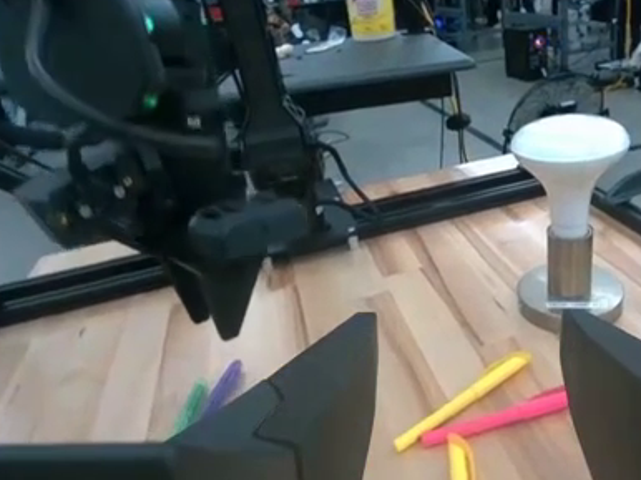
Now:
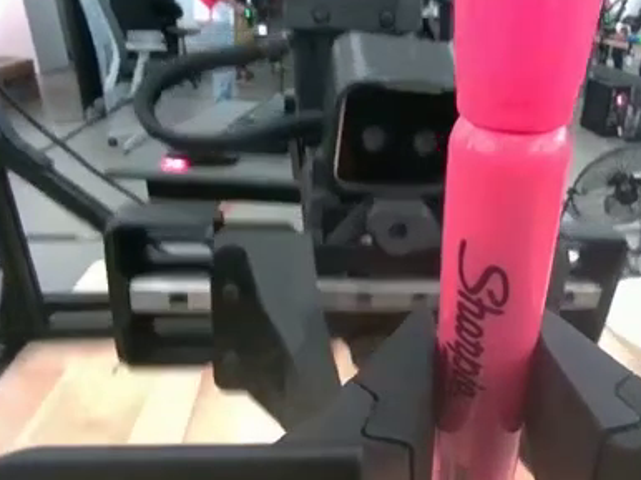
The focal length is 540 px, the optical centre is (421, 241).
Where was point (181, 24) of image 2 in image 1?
hidden
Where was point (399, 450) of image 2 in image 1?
on the gripper
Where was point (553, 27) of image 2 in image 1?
out of view
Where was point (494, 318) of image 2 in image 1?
moved
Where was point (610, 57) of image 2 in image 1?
[522, 4]
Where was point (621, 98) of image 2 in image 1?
[540, 40]
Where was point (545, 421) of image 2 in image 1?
on the gripper
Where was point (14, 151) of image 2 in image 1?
out of view
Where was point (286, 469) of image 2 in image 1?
on the gripper
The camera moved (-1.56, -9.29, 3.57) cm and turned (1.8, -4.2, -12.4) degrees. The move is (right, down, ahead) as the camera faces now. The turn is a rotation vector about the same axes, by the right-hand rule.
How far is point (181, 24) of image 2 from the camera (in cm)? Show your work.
Match in image 1: hidden, so can't triangulate
Depth ≈ 417.4 cm
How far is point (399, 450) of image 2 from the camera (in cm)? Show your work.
Match in image 1: it moves with the camera, so can't triangulate
Depth ≈ 5.5 cm
